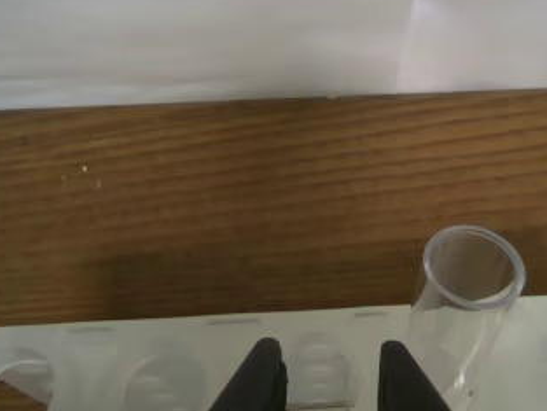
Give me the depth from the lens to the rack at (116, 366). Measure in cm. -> approx. 12.8 cm
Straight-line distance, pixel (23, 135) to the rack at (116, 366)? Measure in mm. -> approx. 187 mm
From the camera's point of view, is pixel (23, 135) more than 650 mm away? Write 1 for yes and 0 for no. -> 0
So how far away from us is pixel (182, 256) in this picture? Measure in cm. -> approx. 24.1 cm
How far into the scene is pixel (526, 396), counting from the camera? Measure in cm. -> approx. 11.8 cm
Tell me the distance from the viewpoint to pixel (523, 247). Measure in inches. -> approx. 9.1 in
